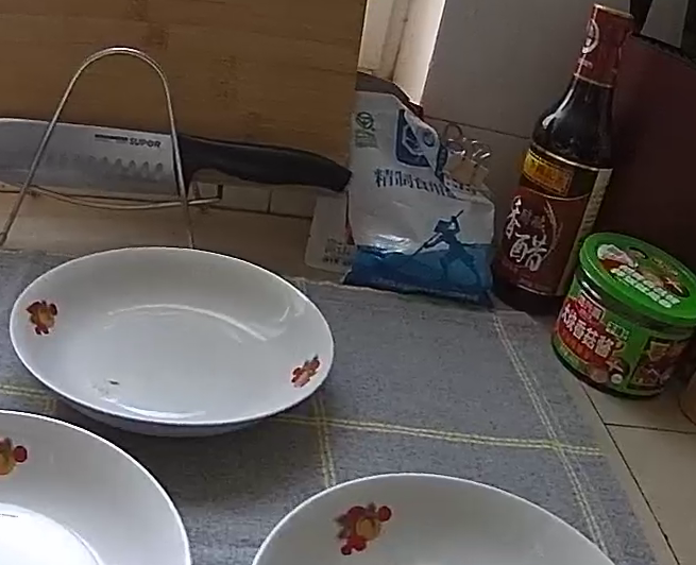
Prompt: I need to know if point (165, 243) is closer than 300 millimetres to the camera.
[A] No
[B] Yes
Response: A

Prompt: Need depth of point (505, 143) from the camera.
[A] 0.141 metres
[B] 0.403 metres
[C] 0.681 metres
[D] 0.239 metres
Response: C

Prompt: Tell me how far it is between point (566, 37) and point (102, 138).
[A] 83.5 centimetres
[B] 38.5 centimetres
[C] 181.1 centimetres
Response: B

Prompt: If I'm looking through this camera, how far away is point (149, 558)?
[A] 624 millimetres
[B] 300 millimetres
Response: B

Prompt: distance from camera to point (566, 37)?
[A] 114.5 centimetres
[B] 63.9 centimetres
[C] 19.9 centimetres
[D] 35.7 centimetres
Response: B

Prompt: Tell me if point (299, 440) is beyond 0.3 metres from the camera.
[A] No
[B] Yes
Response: B

